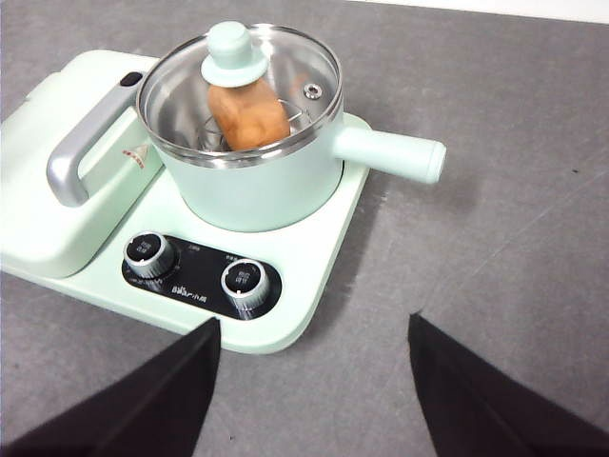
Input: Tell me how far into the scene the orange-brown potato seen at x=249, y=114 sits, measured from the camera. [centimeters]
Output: 32.8 centimetres
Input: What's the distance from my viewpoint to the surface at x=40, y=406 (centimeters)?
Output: 34.5 centimetres
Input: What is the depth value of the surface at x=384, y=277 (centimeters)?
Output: 38.9 centimetres
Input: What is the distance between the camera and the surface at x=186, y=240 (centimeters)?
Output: 35.9 centimetres
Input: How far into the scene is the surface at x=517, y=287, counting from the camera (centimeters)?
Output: 37.4 centimetres
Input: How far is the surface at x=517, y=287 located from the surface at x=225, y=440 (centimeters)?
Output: 26.9 centimetres
